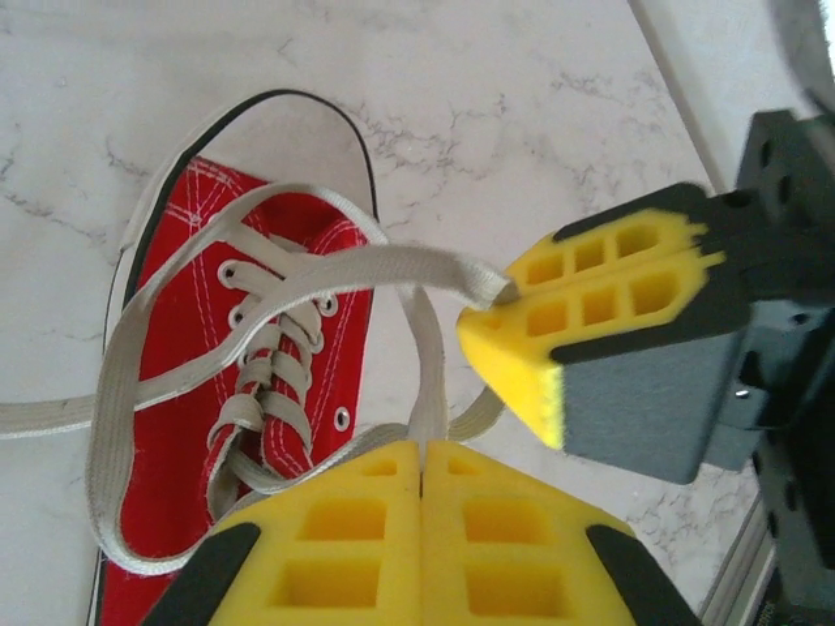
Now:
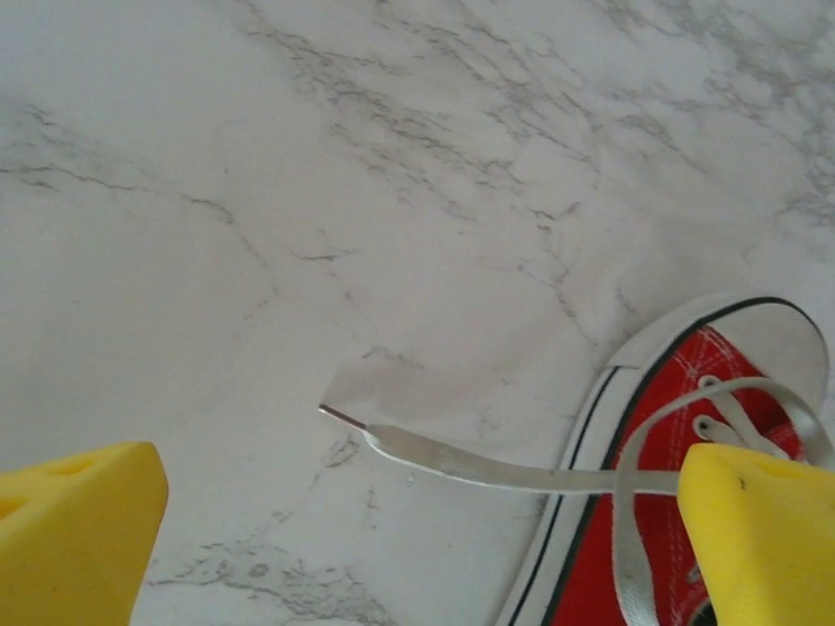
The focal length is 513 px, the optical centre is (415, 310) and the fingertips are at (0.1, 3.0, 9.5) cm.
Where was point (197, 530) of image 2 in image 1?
out of view
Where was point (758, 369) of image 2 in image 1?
[270, 181]
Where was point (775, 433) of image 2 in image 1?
[320, 240]
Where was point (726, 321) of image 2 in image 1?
[217, 142]
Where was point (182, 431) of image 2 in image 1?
out of view
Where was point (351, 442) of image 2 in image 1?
out of view
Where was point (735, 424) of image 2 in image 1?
[261, 258]
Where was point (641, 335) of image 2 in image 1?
[140, 201]
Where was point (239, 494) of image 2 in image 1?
out of view
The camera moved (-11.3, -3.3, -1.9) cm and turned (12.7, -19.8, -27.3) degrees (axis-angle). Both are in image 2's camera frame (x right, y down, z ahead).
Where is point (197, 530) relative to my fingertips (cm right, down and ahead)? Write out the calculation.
Match in image 1: out of view, so can't triangulate
Estimated depth: about 15.7 cm
Right of the camera = (x - centre x) * depth / focal length = (197 - 415) * 15.7 / 513 = -6.7 cm
Down from the camera = (y - centre y) * depth / focal length = (530 - 310) * 15.7 / 513 = 6.7 cm
Offset = (right, down, depth) - fingertips = (-6.7, 6.7, 15.7) - (0.1, 3.0, 9.5) = (-6.8, 3.7, 6.2) cm
If I closed now, would that point be between the fingertips? no
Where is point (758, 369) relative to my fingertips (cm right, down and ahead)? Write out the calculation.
Match in image 1: (270, 181)
Lens distortion: small
With the camera's turn undone = (270, 181) rotated by (-12.7, 19.8, 27.3) degrees = (492, 287)
Parallax in x = 492 - 758 = -266 px
Pixels from centre = 492 - 415 = 77 px
Depth = (focal length * move right - pixels from centre * move ahead) / parallax = (513 * (-11.3) - 77 * (-1.9)) / (-266) = (-5796.9 - (-146.3)) / (-266) = -5650.6 / (-266) = 21.2 cm
Right of the camera: about 14.4 cm
Down from the camera: about 2.5 cm
Offset = (right, down, depth) - fingertips = (14.4, 2.5, 21.2) - (0.1, 3.0, 9.5) = (14.3, -0.5, 11.7) cm
If I closed now, would that point be between the fingertips? no
